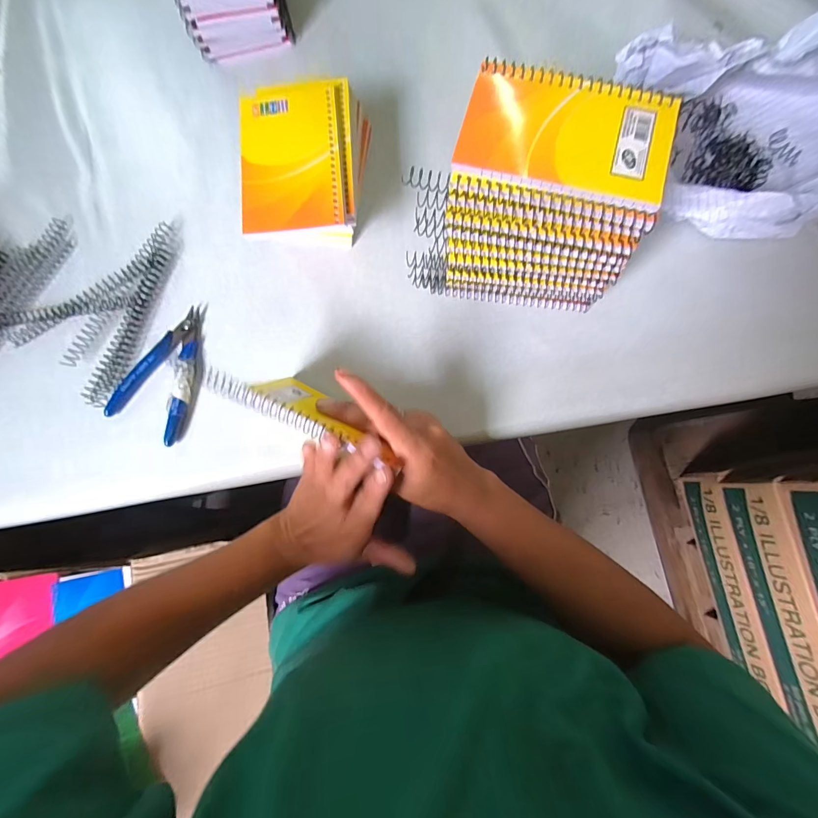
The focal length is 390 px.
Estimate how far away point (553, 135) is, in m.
0.24
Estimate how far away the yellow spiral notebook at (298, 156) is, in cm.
32.2
